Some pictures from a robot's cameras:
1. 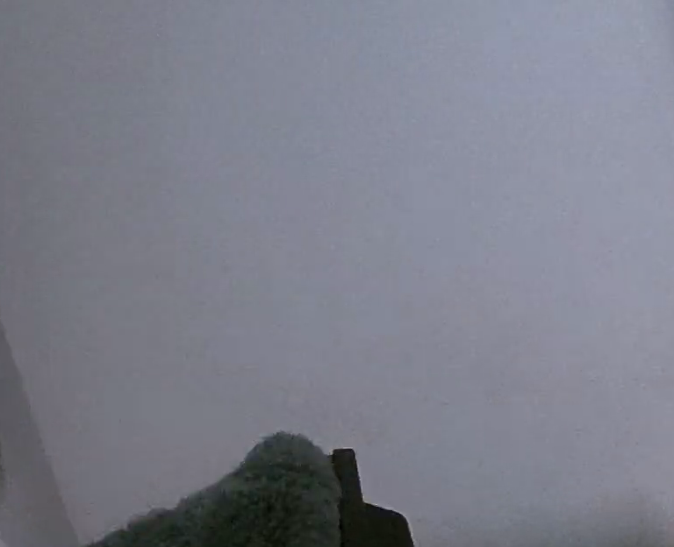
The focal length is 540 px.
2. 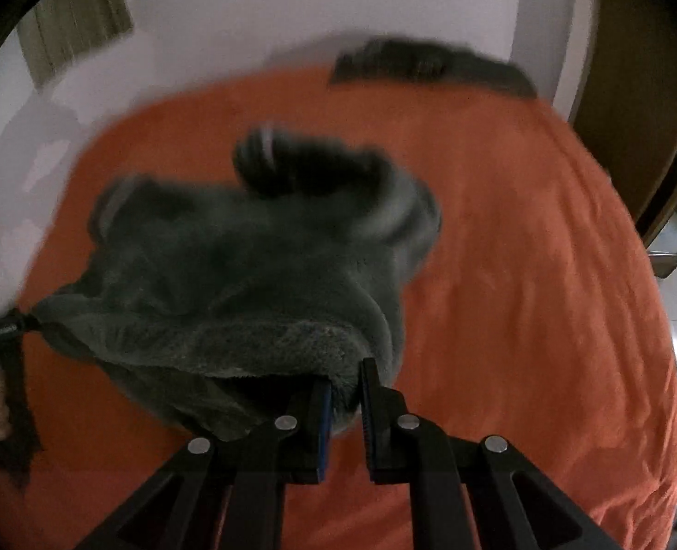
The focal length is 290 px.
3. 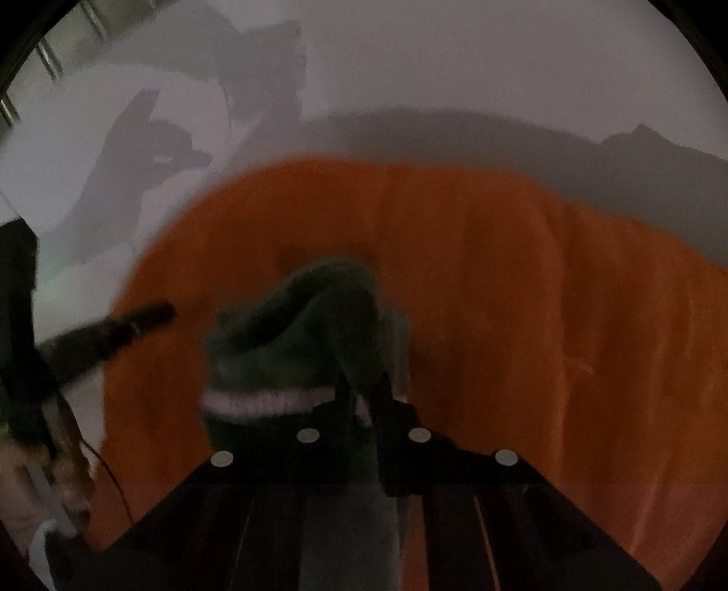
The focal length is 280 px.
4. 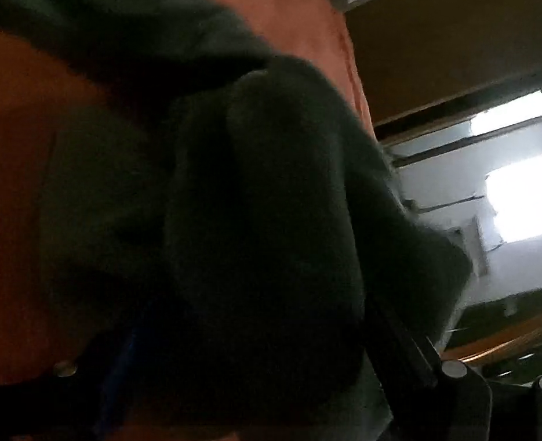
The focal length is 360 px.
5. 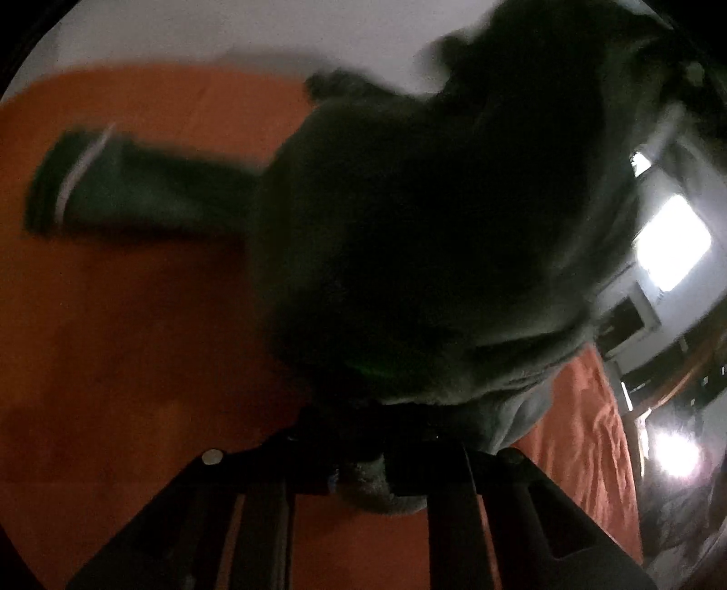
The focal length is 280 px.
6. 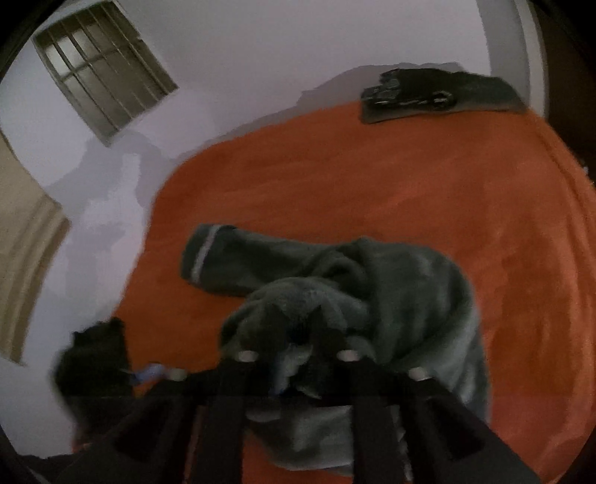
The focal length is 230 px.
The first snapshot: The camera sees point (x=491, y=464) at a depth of 942 mm.
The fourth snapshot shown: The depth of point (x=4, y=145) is 163 mm.
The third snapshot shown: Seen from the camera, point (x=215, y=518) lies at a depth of 53 mm.
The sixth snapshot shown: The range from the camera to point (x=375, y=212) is 405 mm.
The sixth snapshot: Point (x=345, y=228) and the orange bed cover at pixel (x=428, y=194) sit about 178 mm from each other.
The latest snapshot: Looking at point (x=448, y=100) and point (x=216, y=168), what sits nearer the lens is point (x=448, y=100).
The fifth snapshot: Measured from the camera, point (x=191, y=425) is 151 mm away.
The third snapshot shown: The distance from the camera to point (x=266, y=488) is 69 mm.
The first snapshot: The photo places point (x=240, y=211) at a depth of 890 mm.
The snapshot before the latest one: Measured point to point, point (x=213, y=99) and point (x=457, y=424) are 527 mm apart.
